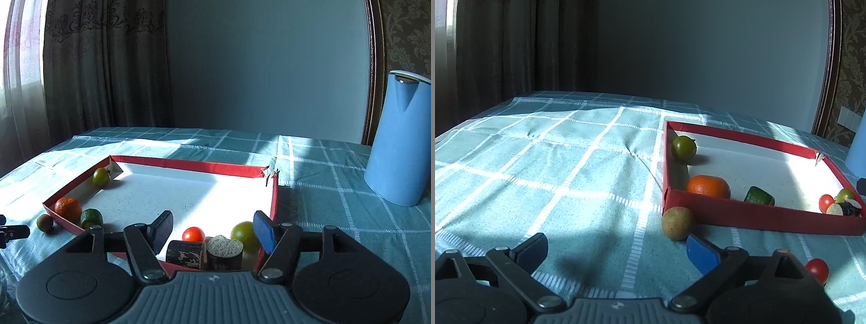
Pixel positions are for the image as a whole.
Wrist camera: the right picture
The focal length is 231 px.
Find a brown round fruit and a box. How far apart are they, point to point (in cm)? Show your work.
Brown round fruit: at (677, 223), depth: about 17.6 cm
Box: at (762, 220), depth: about 18.8 cm
Offset in the image plane: about 9.2 cm
Depth offset = 18.8 - 17.6 = 1.2 cm
Distance = sqrt(offset in the image plane^2 + depth offset^2) = sqrt(9.2^2 + 1.2^2) = 9.3 cm
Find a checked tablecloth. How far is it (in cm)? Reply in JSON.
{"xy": [531, 169], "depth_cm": 26.9}
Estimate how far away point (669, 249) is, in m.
0.18
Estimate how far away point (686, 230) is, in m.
0.18
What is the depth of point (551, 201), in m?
0.22
